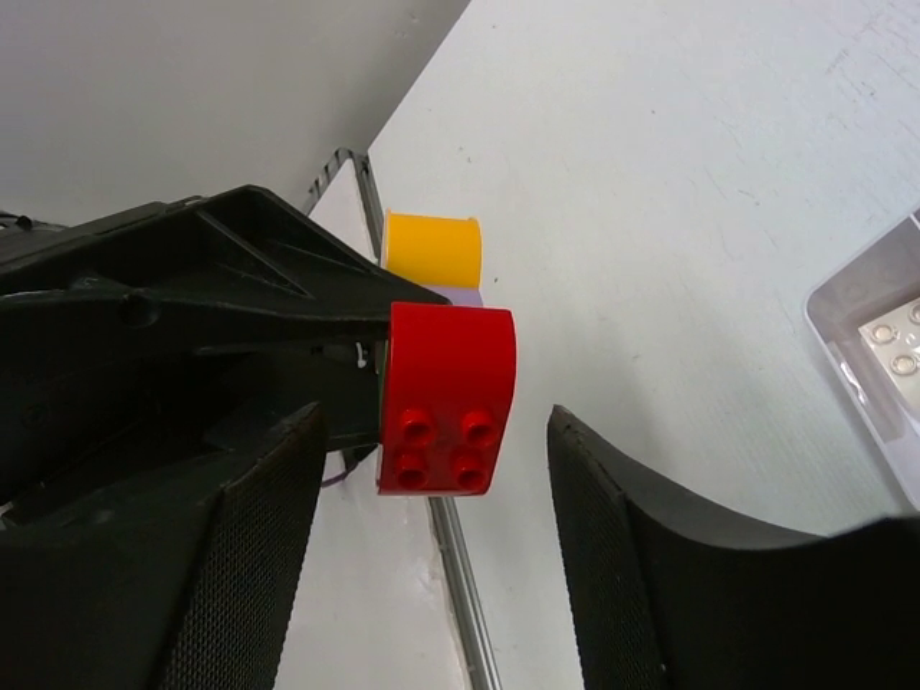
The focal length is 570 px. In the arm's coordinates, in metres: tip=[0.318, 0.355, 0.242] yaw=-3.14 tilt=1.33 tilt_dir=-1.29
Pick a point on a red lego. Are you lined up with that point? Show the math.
Red lego: pixel (452, 360)
Going straight down, the gripper lands at: (436, 415)
Gap right in the picture ≈ 0.014 m
Gap up in the picture ≈ 0.011 m
Picture right, in the arm's axes = (cos(yaw), sin(yaw)) = (cos(-3.14), sin(-3.14)) = (-1.000, -0.002)
Picture up, in the arm's axes = (-sin(yaw), cos(yaw)) = (0.002, -1.000)
Move = gap right · picture right + gap up · picture up = 0.014 · (-1.000, -0.002) + 0.011 · (0.002, -1.000) = (-0.014, -0.011) m
Goal = tip + move = (0.318, 0.355) + (-0.014, -0.011) = (0.304, 0.344) m
Length of the move = √((-0.014)² + (-0.011)²) = 0.018 m
Lined up (within 0.02 m)? 0.018 < 0.02, so yes
